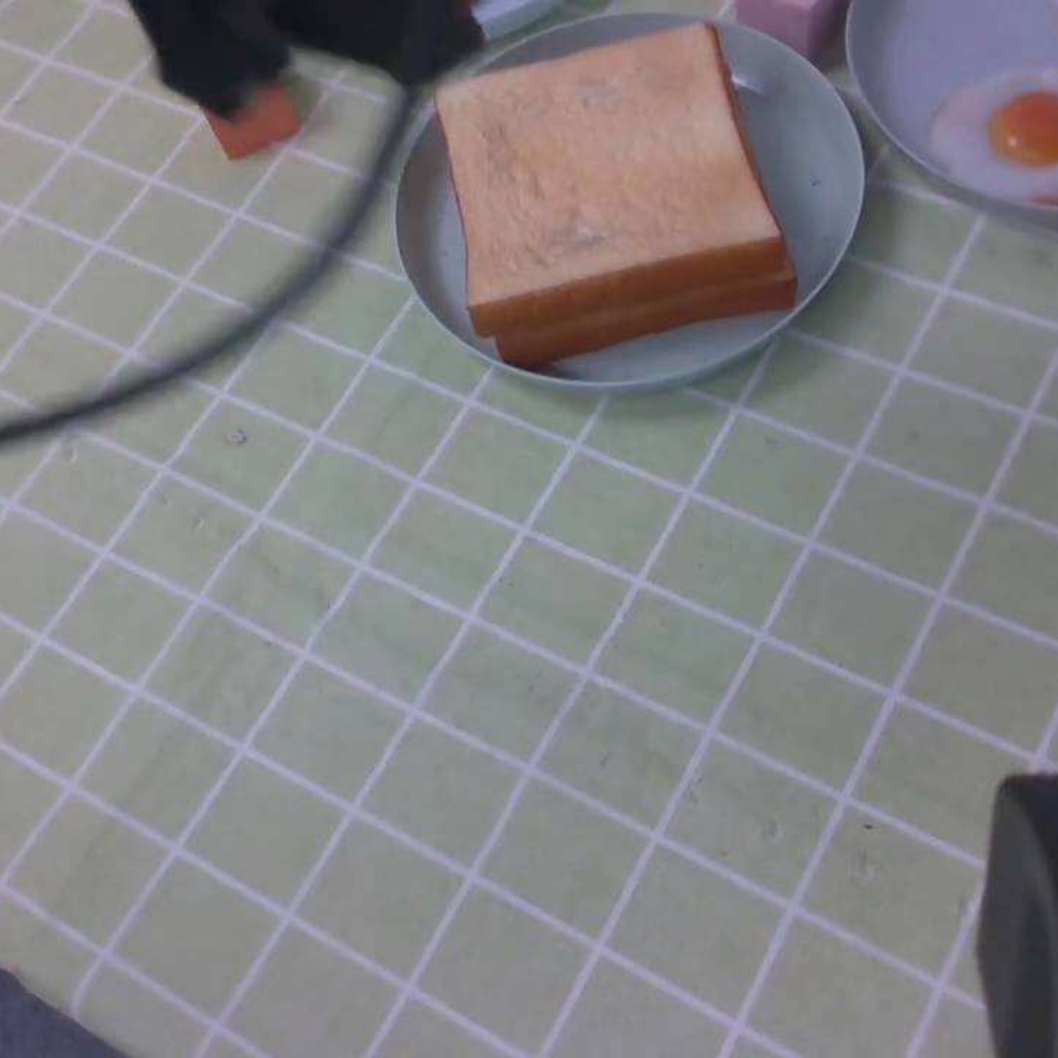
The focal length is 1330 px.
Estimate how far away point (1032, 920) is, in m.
0.09
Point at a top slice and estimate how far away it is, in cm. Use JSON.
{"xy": [603, 171], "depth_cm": 50.3}
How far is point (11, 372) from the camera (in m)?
0.56
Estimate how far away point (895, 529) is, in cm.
46.9
